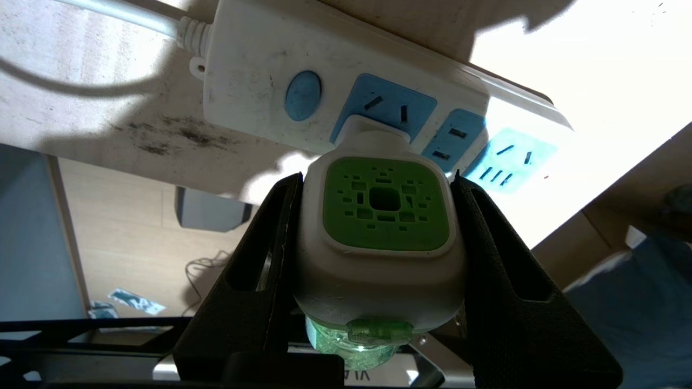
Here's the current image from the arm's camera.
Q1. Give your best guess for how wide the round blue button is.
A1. 0.5 inches

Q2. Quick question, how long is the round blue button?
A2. 0.8 inches

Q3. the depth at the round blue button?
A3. 5.5 inches

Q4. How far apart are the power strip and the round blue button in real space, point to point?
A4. 0.8 inches

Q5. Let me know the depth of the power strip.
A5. 5.1 inches

